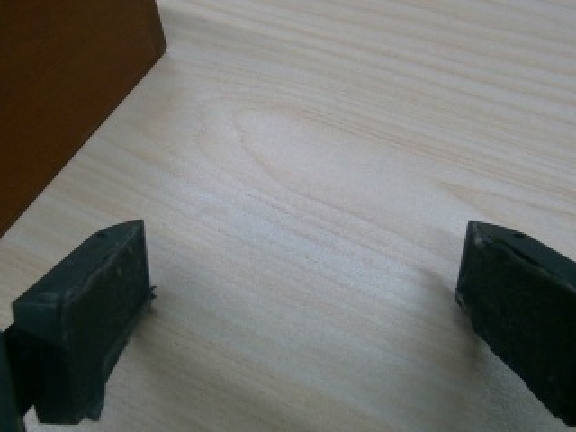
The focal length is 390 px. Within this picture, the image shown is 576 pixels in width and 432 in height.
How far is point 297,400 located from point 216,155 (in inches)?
2.93

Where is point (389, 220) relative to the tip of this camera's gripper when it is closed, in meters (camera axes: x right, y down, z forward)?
(0.026, -0.005, 0.001)

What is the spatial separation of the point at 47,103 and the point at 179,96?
43mm

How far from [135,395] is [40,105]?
3.15 inches

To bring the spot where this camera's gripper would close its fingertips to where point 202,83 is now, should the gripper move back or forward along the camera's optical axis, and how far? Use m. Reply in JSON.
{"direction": "forward", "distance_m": 0.026}

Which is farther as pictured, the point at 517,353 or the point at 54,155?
the point at 54,155

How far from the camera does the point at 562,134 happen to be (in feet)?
0.43

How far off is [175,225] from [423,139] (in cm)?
8.3

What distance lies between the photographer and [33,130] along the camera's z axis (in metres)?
0.10

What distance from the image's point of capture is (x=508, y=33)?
0.16 meters

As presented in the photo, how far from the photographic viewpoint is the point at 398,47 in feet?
0.50

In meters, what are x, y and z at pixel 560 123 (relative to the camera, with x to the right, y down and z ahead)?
(0.090, -0.031, 0.133)

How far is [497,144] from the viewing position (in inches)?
5.05

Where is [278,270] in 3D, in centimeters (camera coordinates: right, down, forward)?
(-0.3, 1.5, 10.5)

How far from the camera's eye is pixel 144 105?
0.13 m

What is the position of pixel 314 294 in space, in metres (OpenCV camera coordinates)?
(0.007, 0.020, 0.102)

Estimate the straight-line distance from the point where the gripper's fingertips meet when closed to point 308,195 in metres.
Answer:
0.01

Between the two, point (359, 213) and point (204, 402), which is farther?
point (359, 213)

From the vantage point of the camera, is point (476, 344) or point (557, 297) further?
point (476, 344)

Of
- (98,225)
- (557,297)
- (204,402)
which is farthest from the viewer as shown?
(98,225)

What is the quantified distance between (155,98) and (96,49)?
2.5 centimetres

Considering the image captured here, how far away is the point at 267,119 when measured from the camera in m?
0.13

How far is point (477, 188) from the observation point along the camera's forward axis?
0.12 metres

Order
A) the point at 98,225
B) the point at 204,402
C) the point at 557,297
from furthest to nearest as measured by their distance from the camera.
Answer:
the point at 98,225, the point at 204,402, the point at 557,297

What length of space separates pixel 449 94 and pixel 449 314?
0.08m

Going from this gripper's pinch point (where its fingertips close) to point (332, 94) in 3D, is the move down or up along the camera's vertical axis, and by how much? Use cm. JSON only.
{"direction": "up", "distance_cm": 4.9}

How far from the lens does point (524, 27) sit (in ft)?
0.52
